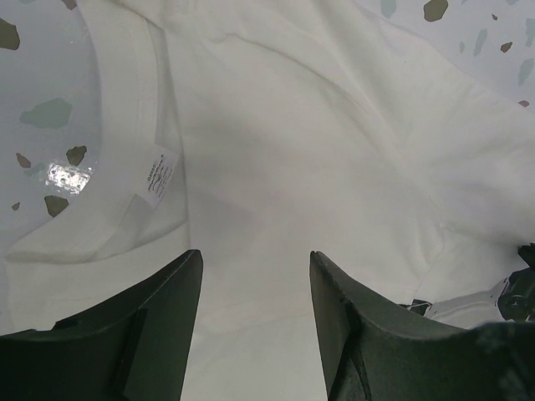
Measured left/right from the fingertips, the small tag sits 0.06 m left.
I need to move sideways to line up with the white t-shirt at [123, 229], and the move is 0.08 m left.
